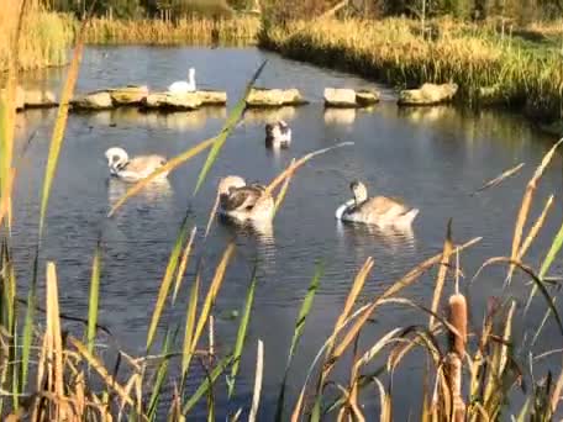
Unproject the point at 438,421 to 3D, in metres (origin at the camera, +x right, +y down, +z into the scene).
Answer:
(0.22, 0.30, 1.77)

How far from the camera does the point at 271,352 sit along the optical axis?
477cm

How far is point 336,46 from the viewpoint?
20.6 meters

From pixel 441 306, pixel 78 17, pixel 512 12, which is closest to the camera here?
pixel 441 306

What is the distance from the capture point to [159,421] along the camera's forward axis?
13.0 feet

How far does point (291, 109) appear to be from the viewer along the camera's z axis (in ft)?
45.9

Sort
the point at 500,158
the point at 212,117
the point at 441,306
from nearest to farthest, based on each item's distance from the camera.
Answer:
the point at 441,306 → the point at 500,158 → the point at 212,117

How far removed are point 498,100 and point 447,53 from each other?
7.42ft

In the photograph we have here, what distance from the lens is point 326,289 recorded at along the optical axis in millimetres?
5749

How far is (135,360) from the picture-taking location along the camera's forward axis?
194cm

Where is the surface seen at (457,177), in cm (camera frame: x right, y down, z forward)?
(128, -25, 906)

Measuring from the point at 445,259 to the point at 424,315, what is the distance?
3.34 metres

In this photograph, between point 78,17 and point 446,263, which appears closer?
point 446,263

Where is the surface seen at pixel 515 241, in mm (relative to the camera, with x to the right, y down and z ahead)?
(354, 46, 1885)

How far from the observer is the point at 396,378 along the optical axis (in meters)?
4.46

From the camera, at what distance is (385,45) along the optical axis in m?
19.1

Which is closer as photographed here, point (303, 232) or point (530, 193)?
point (530, 193)

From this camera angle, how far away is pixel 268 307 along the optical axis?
5433 millimetres

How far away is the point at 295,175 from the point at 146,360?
6891 mm

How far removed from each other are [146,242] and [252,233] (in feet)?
2.26

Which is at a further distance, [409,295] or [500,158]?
[500,158]

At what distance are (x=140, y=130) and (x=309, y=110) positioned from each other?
2.58 m

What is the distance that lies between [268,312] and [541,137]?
267 inches
